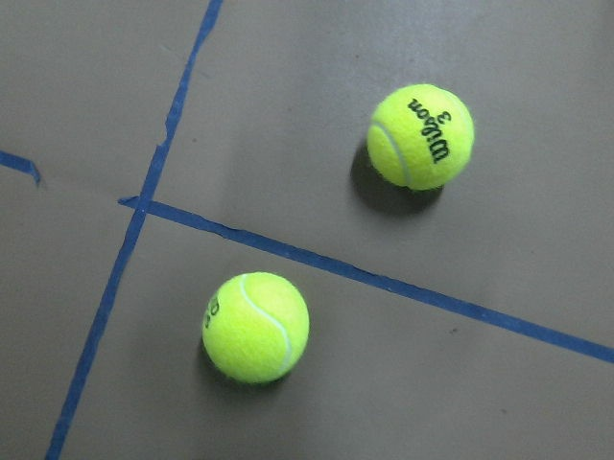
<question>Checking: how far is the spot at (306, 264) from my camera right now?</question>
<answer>Close to 0.323 metres.</answer>
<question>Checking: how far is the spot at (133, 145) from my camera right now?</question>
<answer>Close to 0.332 metres.</answer>
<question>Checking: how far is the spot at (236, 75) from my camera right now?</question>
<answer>Close to 0.336 metres.</answer>
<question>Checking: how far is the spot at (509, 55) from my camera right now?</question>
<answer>Close to 0.335 metres.</answer>
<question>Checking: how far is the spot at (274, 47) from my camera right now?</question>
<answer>Close to 0.337 metres.</answer>
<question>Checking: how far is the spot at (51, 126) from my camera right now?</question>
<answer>Close to 0.334 metres.</answer>
